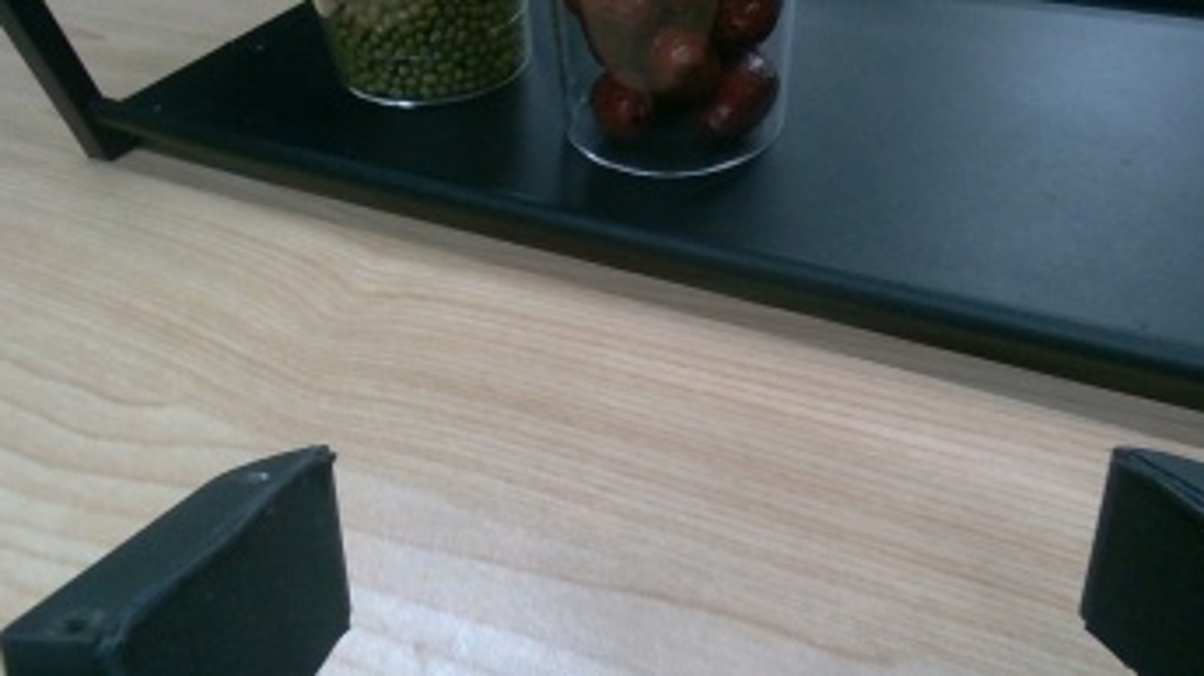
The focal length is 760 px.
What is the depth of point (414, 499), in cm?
14.6
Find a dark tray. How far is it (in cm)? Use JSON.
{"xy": [1065, 190], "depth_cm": 19.4}
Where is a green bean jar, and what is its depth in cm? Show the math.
Pixel: (421, 50)
Opposite edges: (330, 52), (526, 52)
Span in the image = 526 - 330 = 196 px
Real span ≈ 6.0 cm
Distance from the camera = focal length × real span / span in the image = 760 × 6.0 / 196 = 23.3 cm
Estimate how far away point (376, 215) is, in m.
0.212
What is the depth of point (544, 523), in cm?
14.1
